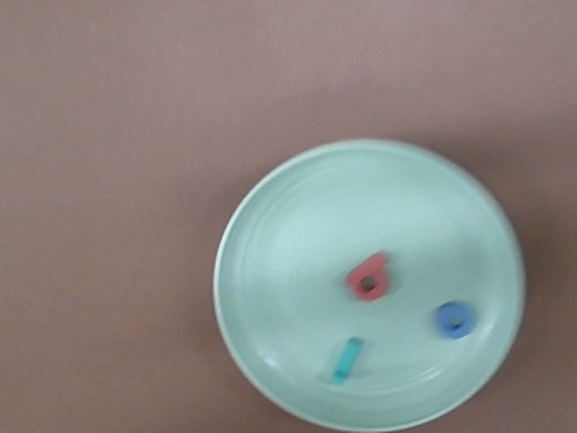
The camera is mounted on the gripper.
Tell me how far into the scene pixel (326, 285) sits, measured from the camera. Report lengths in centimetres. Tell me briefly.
In this image, the depth of pixel (326, 285) is roughly 43.9 centimetres.

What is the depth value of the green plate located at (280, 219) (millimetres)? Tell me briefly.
The z-distance from the camera to the green plate located at (280, 219) is 429 millimetres.

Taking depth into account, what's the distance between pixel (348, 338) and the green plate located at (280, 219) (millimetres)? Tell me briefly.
The real-world distance between pixel (348, 338) and the green plate located at (280, 219) is approximately 96 millimetres.

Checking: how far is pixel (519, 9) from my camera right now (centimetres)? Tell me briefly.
Seen from the camera, pixel (519, 9) lies at a depth of 38.9 centimetres.

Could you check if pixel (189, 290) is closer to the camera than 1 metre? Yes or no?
Yes

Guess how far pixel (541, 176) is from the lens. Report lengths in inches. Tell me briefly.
Pixel (541, 176) lies at roughly 16.1 inches from the camera.

